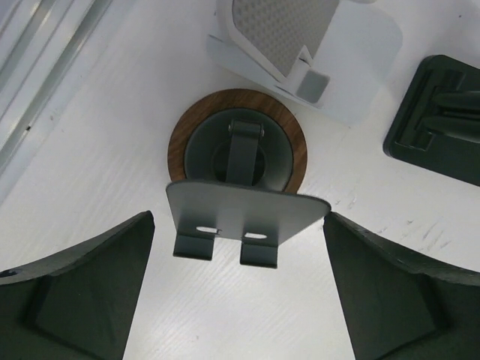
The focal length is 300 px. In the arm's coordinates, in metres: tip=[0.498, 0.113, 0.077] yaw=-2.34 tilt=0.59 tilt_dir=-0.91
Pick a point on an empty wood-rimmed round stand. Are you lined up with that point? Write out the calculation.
Empty wood-rimmed round stand: at (236, 160)
Going straight down, the gripper lands at: (238, 218)
Offset right in the image ≈ 0.002 m
Offset up in the image ≈ 0.023 m
Image right, in the arm's axes = (cos(yaw), sin(yaw)) = (cos(-2.34), sin(-2.34)) = (-0.696, -0.718)
Image up, in the arm's axes = (-sin(yaw), cos(yaw)) = (0.718, -0.696)
Move = offset right × image right + offset up × image up = 0.002 × (-0.696, -0.718) + 0.023 × (0.718, -0.696) = (0.015, -0.017) m
New position = tip + move = (0.498, 0.113) + (0.015, -0.017) = (0.513, 0.096) m
Distance to move = √(0.015² + (-0.017)²) = 0.023 m
Lined up (within 0.02 m)? 0.023 ≥ 0.02, so no
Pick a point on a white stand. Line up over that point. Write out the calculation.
White stand: at (300, 45)
Going straight down, the gripper lands at: (238, 218)
Offset right in the image ≈ 0.023 m
Offset up in the image ≈ 0.080 m
Image right, in the arm's axes = (cos(yaw), sin(yaw)) = (cos(-2.34), sin(-2.34)) = (-0.696, -0.718)
Image up, in the arm's axes = (-sin(yaw), cos(yaw)) = (0.718, -0.696)
Move = offset right × image right + offset up × image up = 0.023 × (-0.696, -0.718) + 0.080 × (0.718, -0.696) = (0.041, -0.072) m
New position = tip + move = (0.498, 0.113) + (0.041, -0.072) = (0.539, 0.041) m
Distance to move = √(0.041² + (-0.072)²) = 0.083 m
Lined up to begin with (within 0.02 m)? 0.083 ≥ 0.02, so no
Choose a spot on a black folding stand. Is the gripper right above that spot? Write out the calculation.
Black folding stand: at (442, 112)
Going straight down, the gripper lands at: (238, 218)
Offset right in the image ≈ 0.125 m
Offset up in the image ≈ 0.051 m
Image right, in the arm's axes = (cos(yaw), sin(yaw)) = (cos(-2.34), sin(-2.34)) = (-0.696, -0.718)
Image up, in the arm's axes = (-sin(yaw), cos(yaw)) = (0.718, -0.696)
Move = offset right × image right + offset up × image up = 0.125 × (-0.696, -0.718) + 0.051 × (0.718, -0.696) = (-0.050, -0.125) m
New position = tip + move = (0.498, 0.113) + (-0.050, -0.125) = (0.448, -0.012) m
Distance to move = √((-0.050)² + (-0.125)²) = 0.135 m
Lined up (within 0.02 m)? 0.135 ≥ 0.02, so no
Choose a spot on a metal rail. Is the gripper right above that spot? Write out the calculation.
Metal rail: at (45, 67)
Going straight down, the gripper lands at: (238, 218)
Offset right in the image ≈ -0.118 m
Offset up in the image ≈ 0.077 m
Image right, in the arm's axes = (cos(yaw), sin(yaw)) = (cos(-2.34), sin(-2.34)) = (-0.696, -0.718)
Image up, in the arm's axes = (-sin(yaw), cos(yaw)) = (0.718, -0.696)
Move = offset right × image right + offset up × image up = -0.118 × (-0.696, -0.718) + 0.077 × (0.718, -0.696) = (0.137, 0.031) m
New position = tip + move = (0.498, 0.113) + (0.137, 0.031) = (0.635, 0.144) m
Distance to move = √(0.137² + 0.031²) = 0.140 m
Lined up (within 0.02 m)? 0.140 ≥ 0.02, so no
